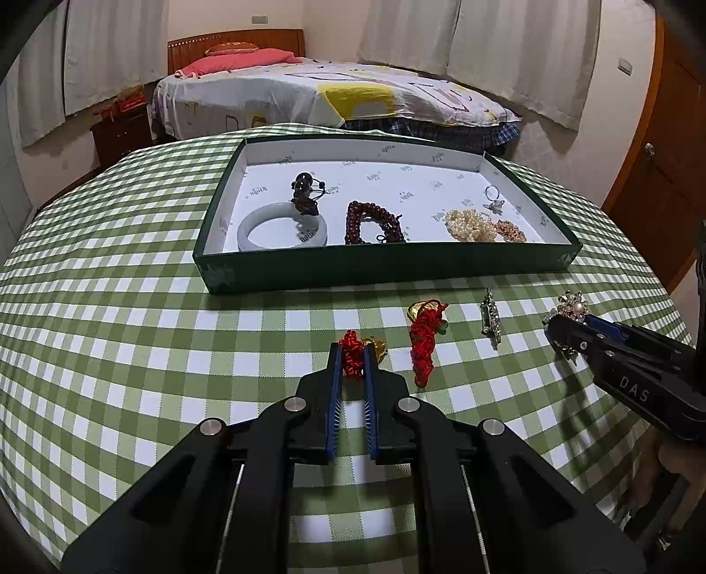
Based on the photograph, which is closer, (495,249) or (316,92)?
(495,249)

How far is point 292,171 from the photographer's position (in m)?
0.281

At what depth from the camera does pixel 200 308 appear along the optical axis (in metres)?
0.153

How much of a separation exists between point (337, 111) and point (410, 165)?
0.888 feet

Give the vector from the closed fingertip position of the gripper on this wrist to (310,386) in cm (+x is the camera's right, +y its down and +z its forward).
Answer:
(-1.4, -0.1, -4.4)

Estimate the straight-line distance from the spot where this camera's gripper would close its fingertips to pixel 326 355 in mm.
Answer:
19

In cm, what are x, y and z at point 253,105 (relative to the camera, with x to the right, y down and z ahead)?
(-26.2, -47.1, 56.5)

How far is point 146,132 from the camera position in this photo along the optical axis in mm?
1294

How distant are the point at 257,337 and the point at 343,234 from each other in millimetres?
106

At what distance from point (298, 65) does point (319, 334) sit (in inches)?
67.48

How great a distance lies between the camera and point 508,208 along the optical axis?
0.939 ft

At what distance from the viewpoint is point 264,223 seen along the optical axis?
212 millimetres

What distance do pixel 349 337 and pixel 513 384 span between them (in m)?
0.106

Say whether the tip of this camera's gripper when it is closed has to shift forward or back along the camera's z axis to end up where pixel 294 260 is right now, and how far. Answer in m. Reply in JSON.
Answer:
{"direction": "forward", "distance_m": 0.019}

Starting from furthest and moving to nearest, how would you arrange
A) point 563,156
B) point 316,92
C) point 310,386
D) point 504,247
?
point 563,156 → point 316,92 → point 504,247 → point 310,386

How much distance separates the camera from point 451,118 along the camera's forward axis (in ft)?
2.490

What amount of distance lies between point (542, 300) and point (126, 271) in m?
0.344

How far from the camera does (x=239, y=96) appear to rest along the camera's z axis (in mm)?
589

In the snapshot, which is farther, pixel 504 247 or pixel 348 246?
pixel 504 247

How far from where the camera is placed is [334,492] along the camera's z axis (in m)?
0.096

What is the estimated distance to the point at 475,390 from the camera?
13.5 cm

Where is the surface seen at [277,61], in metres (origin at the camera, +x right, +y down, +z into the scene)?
(-0.571, -1.689, 1.480)

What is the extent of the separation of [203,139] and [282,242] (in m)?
0.312

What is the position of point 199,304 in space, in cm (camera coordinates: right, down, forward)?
(-9.9, 1.2, 15.5)

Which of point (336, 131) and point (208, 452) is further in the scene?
point (336, 131)

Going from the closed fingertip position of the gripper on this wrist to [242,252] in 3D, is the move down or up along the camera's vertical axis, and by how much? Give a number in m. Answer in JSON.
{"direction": "up", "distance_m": 0.052}

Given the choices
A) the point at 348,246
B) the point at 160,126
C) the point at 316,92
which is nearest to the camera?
the point at 348,246
